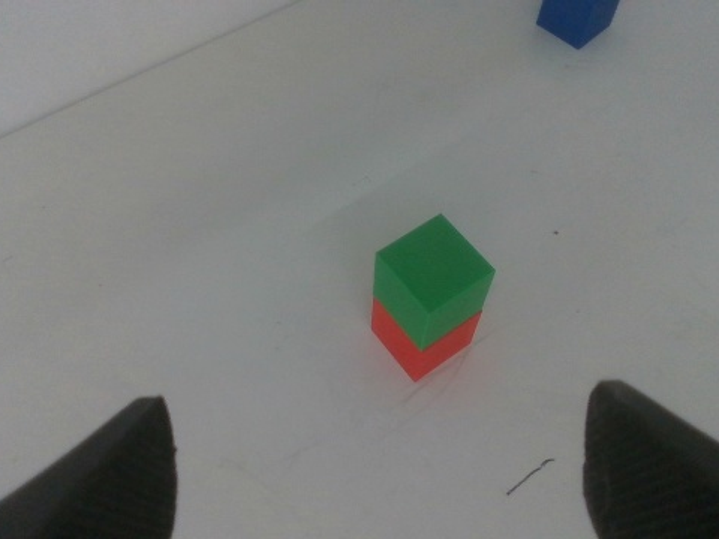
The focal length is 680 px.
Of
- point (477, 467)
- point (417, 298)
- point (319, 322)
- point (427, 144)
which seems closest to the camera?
point (417, 298)

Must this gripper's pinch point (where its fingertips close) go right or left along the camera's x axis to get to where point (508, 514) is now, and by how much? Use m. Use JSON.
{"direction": "right", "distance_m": 0.087}

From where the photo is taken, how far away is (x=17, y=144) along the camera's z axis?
1.939 feet

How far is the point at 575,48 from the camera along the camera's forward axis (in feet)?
2.197

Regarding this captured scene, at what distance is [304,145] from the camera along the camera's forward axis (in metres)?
0.608

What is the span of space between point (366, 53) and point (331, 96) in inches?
2.82

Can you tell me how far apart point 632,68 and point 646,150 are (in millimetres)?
109

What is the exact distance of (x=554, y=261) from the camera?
529mm

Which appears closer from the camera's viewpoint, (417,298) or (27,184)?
(417,298)

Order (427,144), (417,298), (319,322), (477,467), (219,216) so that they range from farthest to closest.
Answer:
(427,144) → (219,216) → (319,322) → (477,467) → (417,298)

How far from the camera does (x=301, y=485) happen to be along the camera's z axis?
0.426m

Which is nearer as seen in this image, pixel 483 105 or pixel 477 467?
pixel 477 467

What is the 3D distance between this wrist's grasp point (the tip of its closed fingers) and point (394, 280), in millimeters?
272

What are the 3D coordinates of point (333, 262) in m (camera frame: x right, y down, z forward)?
(-0.021, -0.005, 0.532)

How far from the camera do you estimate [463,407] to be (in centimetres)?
45.5

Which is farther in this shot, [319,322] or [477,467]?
[319,322]

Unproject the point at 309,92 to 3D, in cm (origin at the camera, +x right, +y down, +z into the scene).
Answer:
(-4.8, -16.9, 64.8)

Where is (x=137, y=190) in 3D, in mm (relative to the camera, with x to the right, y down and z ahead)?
(-186, -66, 570)

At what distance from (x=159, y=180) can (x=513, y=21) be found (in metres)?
0.396

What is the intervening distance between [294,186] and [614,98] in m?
0.308

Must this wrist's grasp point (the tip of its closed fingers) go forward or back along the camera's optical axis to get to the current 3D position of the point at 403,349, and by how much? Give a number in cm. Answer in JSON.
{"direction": "forward", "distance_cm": 31.8}

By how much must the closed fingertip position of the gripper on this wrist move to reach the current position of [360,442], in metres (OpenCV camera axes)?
(-0.004, 0.081, 0.322)

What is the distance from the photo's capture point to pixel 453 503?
42.0 centimetres

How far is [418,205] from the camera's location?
22.46 inches

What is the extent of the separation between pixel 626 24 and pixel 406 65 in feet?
0.746

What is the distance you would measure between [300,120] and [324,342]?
0.784ft

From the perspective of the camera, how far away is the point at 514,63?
670mm
